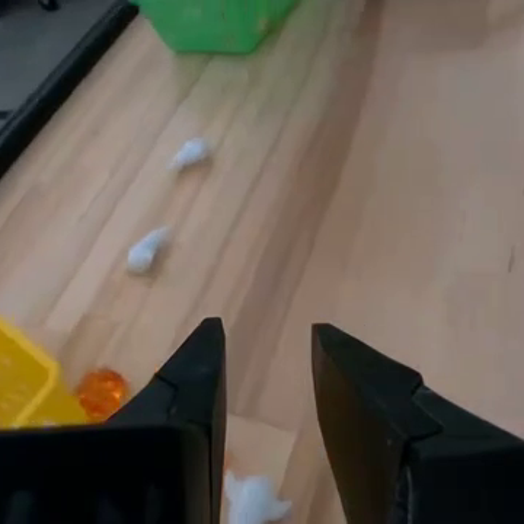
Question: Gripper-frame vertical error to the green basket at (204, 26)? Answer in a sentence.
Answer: The gripper's vertical error to the green basket at (204, 26), expressed in its own frame, is 4.2 inches up.

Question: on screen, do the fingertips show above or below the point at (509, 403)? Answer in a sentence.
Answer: In the frame, the fingertips are above the point at (509, 403).

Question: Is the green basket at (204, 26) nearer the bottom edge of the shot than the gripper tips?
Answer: No.

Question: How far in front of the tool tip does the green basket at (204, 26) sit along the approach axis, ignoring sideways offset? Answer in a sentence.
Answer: In the gripper's forward direction, the gap from the tips to the green basket at (204, 26) measures 12.5 inches.

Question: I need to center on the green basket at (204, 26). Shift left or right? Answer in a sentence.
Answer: To line up with the green basket at (204, 26), the gripper must shift left.

